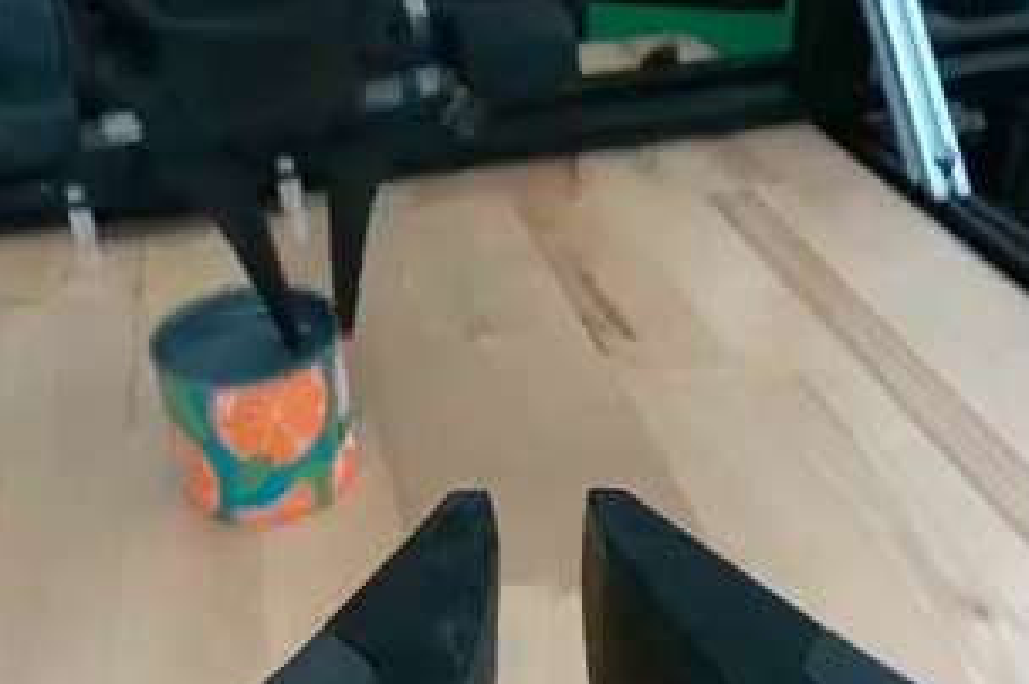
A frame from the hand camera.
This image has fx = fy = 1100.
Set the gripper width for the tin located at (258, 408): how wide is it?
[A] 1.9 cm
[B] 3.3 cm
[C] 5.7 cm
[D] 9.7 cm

[C] 5.7 cm

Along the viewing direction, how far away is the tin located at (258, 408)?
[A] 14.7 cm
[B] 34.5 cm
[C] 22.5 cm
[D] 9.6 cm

[B] 34.5 cm

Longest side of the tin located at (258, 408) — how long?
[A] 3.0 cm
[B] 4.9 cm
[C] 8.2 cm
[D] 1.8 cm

[C] 8.2 cm

